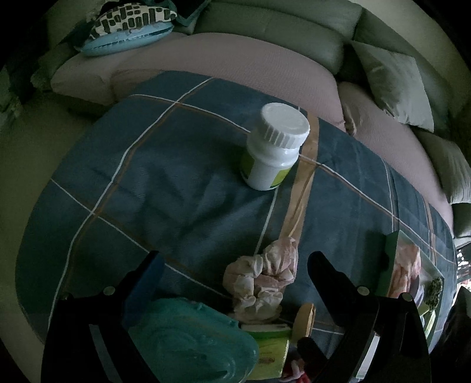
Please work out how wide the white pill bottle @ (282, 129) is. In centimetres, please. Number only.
5.6
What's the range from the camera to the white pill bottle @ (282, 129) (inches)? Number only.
5.6
